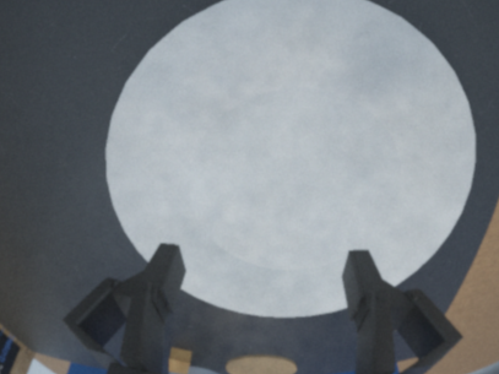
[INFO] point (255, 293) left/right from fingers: Left: 1.1 cm
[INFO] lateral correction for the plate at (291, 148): Right: 1.3 cm
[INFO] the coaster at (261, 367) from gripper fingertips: 30.3 cm
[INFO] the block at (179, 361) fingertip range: 28.4 cm
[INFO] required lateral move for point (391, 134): Right
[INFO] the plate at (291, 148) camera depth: 15.8 cm
